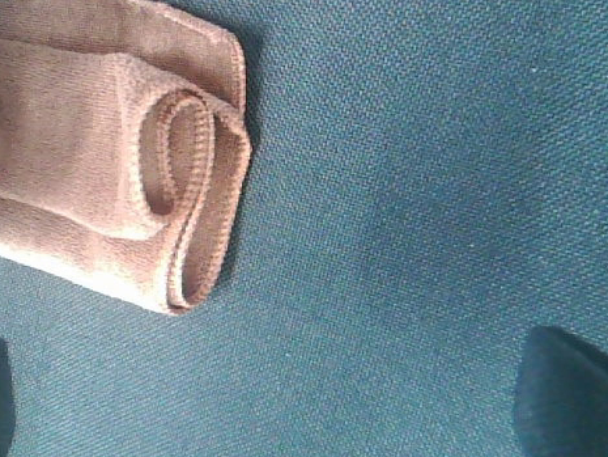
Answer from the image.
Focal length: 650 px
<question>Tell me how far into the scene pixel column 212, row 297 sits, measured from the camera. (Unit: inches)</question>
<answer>roughly 9.8 inches</answer>
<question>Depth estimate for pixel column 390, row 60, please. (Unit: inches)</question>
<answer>roughly 8.5 inches</answer>
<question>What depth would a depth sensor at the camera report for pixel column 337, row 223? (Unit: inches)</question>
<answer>roughly 9.0 inches</answer>
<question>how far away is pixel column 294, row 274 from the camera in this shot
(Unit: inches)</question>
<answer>roughly 9.3 inches</answer>
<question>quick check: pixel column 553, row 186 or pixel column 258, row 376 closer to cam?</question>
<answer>pixel column 553, row 186</answer>
